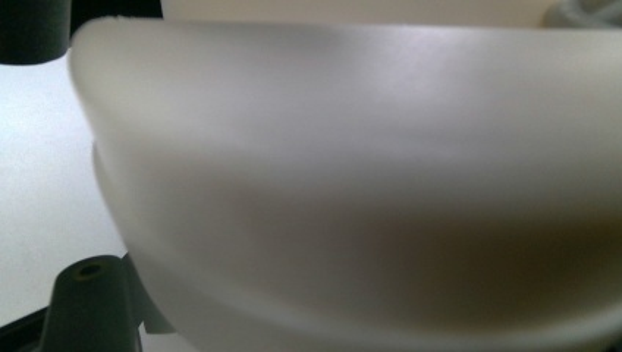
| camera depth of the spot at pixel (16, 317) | 12.4 cm |
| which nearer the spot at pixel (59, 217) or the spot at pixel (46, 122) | The spot at pixel (59, 217) |
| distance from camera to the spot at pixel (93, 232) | 15.7 cm |
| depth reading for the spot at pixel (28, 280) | 13.6 cm |
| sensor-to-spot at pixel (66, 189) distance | 18.0 cm |
